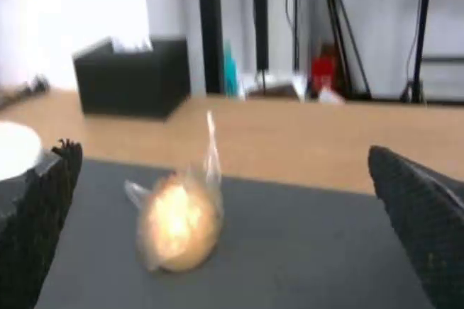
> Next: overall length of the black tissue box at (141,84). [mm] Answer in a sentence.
The actual length of the black tissue box at (141,84) is close to 222 mm.
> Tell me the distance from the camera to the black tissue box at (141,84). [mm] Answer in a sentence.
The black tissue box at (141,84) is at a depth of 641 mm.
